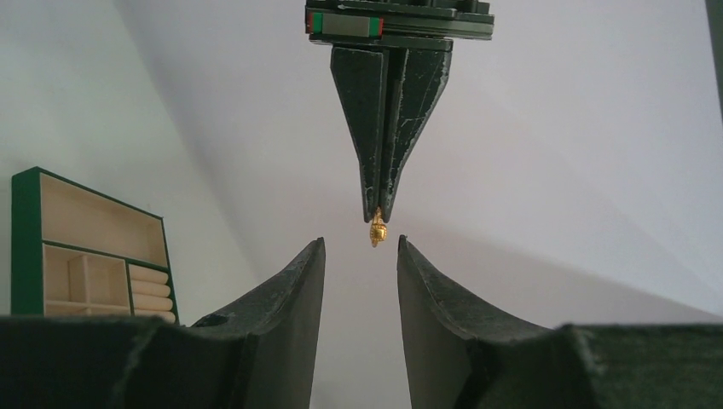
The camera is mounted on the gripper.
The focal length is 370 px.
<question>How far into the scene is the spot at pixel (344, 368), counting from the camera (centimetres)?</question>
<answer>Around 74.3 centimetres.</answer>
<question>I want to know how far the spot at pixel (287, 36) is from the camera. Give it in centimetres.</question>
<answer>Around 61.3 centimetres.</answer>
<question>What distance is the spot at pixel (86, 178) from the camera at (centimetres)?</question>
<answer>Around 37.8 centimetres.</answer>
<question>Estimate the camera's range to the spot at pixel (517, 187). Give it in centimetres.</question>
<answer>Around 65.5 centimetres.</answer>
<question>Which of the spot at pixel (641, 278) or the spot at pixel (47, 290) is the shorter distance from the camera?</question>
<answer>The spot at pixel (47, 290).</answer>
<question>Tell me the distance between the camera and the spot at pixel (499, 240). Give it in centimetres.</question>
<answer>Around 67.5 centimetres.</answer>
